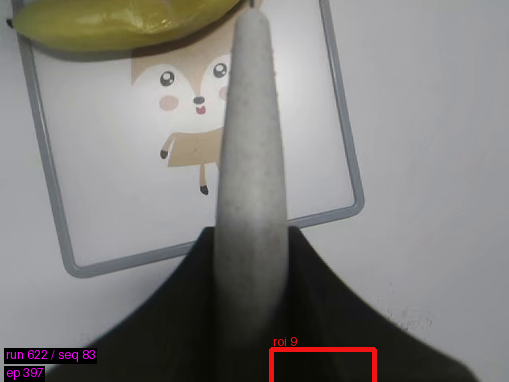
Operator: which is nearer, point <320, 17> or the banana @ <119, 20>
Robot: banana @ <119, 20>
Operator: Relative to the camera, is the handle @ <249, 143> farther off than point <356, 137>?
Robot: no
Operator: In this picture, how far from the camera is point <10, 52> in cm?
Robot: 27.6
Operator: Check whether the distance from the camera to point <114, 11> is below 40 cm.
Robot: yes
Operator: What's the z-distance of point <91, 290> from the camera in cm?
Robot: 28.4
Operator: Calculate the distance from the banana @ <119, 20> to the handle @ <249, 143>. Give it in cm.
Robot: 19.9
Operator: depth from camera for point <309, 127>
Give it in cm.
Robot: 29.4
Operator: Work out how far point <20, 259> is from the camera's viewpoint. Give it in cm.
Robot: 27.9
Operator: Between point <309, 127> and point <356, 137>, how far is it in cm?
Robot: 3.8
